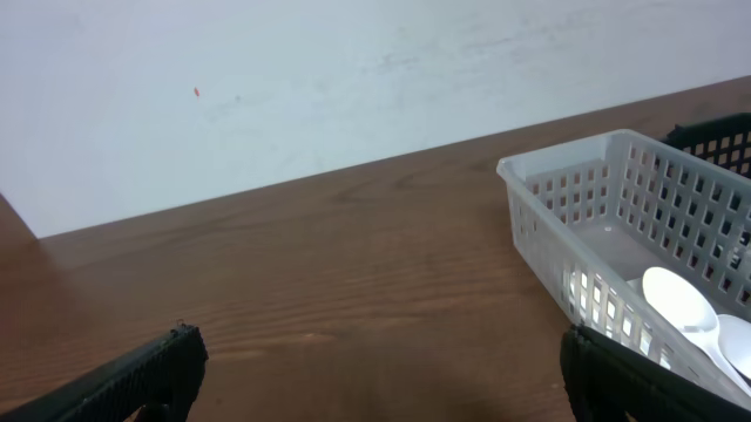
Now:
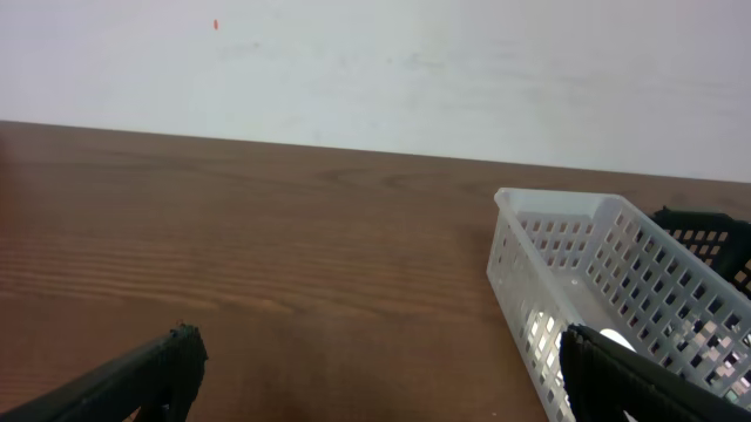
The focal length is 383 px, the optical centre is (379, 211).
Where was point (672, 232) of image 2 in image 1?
[694, 148]
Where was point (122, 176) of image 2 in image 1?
[154, 255]
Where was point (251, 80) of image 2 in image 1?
[243, 131]
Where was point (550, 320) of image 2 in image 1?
[583, 277]
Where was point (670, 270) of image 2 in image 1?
[698, 188]
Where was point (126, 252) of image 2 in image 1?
[172, 325]
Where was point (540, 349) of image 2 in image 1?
[583, 308]
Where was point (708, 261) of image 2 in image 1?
[743, 167]
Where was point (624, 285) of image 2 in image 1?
[658, 217]
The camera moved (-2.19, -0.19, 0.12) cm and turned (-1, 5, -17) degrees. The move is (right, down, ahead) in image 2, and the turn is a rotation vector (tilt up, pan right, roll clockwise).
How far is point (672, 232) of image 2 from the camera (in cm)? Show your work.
Same point in image 1: (694, 148)
Lens distortion: small
Without the rotation = (694, 148) rotated by (1, -5, 17) degrees = (647, 230)
Shift in x = 647 - 672 = -25 px
Pixels from centre = 647 - 379 = 268 px
Depth = (focal length * move right - pixels from centre * move ahead) / shift = (383 * (-2.19) - 268 * 0.12) / (-25) = (-838.77 - 32.16) / (-25) = -870.93 / (-25) = 34.8 cm
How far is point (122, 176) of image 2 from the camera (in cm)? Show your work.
Same point in image 1: (154, 255)
Lens distortion: small
Without the rotation = (154, 255) rotated by (1, -5, 17) degrees = (105, 174)
Shift in x = 105 - 122 = -17 px
Pixels from centre = 105 - 379 = -274 px
Depth = (focal length * move right - pixels from centre * move ahead) / shift = (383 * (-2.19) - (-274) * 0.12) / (-17) = (-838.77 - (-32.88)) / (-17) = -805.89 / (-17) = 47.4 cm
